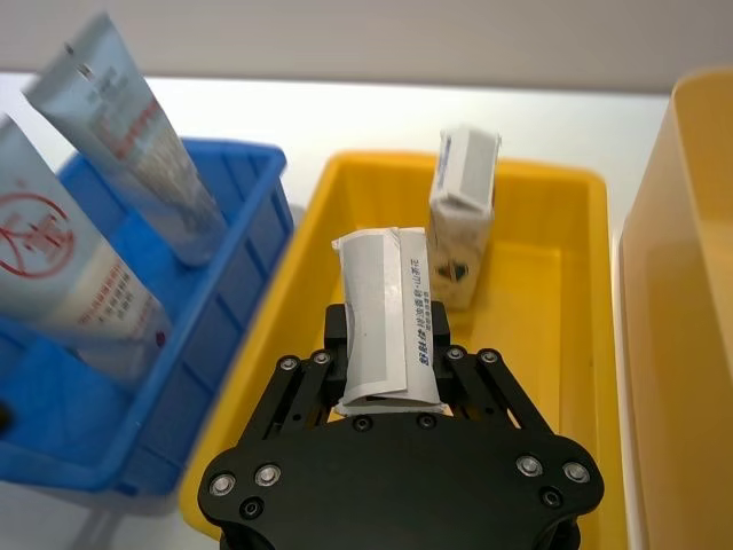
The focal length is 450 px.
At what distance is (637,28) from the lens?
0.396 meters

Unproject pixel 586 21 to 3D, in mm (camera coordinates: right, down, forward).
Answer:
(197, -228, 402)

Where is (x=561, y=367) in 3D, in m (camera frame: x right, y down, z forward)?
(0.120, 0.058, 0.277)

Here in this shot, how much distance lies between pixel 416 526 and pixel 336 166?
25.4 centimetres

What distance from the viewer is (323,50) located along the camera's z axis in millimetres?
491

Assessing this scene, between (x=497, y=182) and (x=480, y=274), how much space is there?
0.222 feet

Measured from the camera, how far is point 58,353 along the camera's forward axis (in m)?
0.328

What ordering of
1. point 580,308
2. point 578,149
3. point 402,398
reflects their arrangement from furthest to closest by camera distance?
point 578,149, point 580,308, point 402,398

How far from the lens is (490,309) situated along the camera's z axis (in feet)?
1.023

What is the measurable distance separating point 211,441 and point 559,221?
10.06 inches

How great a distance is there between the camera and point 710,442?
16.3 centimetres

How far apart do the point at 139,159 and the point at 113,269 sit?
74 mm

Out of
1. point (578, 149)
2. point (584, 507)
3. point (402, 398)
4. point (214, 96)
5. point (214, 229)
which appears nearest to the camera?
point (584, 507)

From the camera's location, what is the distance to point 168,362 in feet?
0.770

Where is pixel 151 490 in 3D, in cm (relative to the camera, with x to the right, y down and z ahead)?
(-12.1, 12.1, 24.8)

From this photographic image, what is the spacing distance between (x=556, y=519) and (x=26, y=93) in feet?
0.894

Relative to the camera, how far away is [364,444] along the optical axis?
0.380 feet

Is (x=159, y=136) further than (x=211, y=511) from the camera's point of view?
Yes

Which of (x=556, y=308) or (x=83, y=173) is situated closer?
(x=556, y=308)

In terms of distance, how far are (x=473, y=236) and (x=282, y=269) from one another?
0.365 feet

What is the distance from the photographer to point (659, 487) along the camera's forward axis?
0.688 feet

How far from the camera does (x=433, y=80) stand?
0.489 metres
